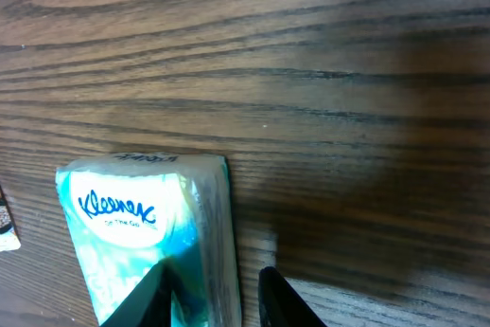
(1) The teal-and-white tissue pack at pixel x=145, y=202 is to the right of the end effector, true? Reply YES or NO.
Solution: NO
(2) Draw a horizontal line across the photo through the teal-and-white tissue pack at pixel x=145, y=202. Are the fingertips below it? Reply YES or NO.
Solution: YES
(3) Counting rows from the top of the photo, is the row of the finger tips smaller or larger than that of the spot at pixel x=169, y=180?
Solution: larger
